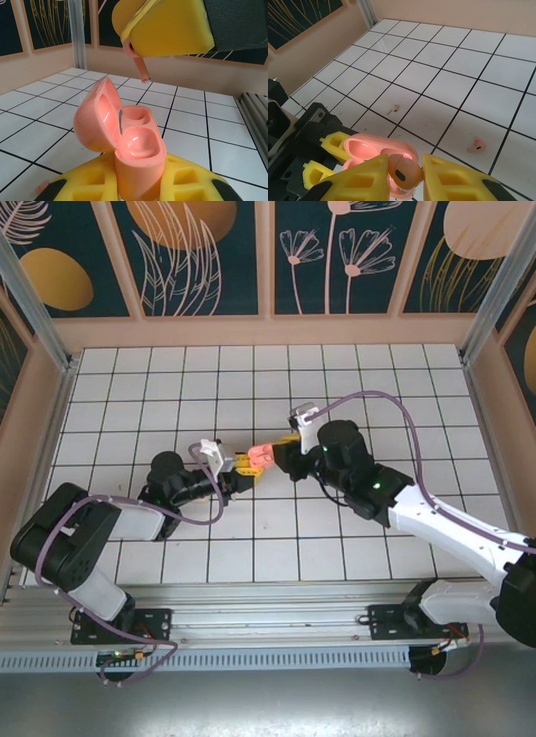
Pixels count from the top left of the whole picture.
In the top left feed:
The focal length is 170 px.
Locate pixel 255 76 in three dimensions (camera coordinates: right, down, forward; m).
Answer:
(0.450, -0.091, 0.604)

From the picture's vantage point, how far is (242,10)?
0.243 ft

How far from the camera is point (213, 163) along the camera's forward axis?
1.028ft

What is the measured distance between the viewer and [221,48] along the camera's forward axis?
0.254 feet

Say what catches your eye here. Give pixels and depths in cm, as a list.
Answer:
- salmon-pink charging case [136,144]: 7.5 cm

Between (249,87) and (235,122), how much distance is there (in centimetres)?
27.1

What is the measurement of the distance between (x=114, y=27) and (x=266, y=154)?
0.67 meters

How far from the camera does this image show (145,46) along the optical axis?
0.09m

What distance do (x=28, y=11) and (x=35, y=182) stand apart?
54.0 centimetres

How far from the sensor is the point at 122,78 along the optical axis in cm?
69.4

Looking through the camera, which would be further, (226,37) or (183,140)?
(183,140)

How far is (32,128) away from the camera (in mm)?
372

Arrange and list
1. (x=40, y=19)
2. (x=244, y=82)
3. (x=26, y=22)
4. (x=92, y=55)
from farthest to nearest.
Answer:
(x=92, y=55) > (x=244, y=82) > (x=40, y=19) > (x=26, y=22)

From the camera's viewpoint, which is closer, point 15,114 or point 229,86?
point 15,114

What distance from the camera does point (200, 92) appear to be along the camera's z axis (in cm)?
61.0

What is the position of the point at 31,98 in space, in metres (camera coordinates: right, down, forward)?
(-0.305, -0.007, 0.491)

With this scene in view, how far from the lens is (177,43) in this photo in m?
0.08

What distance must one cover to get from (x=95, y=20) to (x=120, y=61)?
0.21 m
